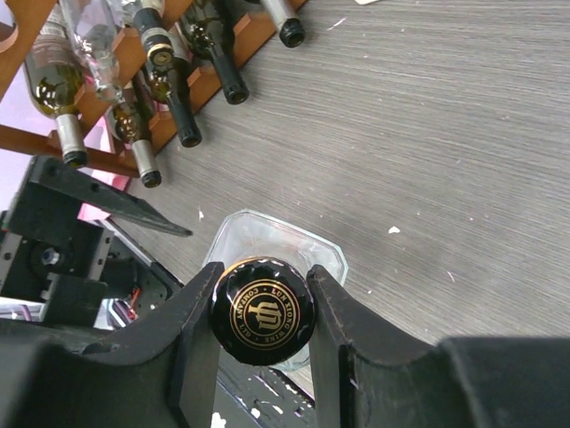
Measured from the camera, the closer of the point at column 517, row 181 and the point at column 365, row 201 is the point at column 517, row 181.
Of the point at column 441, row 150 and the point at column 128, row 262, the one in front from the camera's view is the point at column 441, row 150.
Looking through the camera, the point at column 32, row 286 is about 30.2 centimeters away.
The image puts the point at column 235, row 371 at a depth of 47.9 centimeters.
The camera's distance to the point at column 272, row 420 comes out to 43.6 centimeters.
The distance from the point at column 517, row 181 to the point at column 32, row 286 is 38.8 centimeters.
